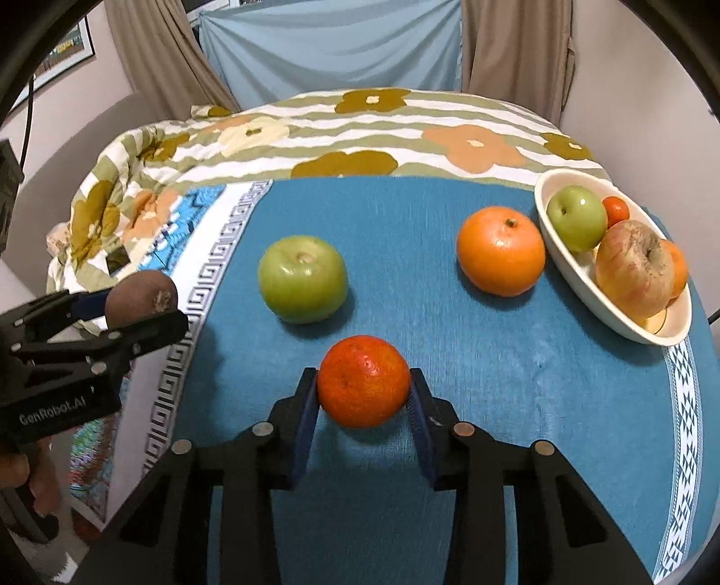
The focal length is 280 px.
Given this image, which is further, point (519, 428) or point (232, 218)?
point (232, 218)

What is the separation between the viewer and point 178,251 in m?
0.226

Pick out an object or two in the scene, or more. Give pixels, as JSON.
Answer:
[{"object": "cream oval bowl", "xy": [630, 329]}]

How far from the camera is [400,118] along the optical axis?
715mm

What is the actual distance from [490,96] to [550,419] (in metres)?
1.423

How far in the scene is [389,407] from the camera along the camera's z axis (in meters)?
0.097

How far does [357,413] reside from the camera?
0.095 meters

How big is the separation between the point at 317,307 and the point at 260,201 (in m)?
0.168

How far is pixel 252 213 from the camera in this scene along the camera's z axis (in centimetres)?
24.2

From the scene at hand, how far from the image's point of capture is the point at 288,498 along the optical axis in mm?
119

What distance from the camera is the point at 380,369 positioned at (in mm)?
98

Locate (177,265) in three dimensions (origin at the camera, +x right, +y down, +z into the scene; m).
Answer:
(-0.172, -0.039, 0.216)

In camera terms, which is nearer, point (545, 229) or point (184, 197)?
point (545, 229)

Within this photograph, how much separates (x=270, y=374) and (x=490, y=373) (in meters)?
0.132

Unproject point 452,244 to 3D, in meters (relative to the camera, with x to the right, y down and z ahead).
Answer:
(0.070, -0.049, 0.200)

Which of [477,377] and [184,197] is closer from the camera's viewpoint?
[477,377]

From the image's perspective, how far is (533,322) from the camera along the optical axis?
0.517ft

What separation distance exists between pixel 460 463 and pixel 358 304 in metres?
0.126
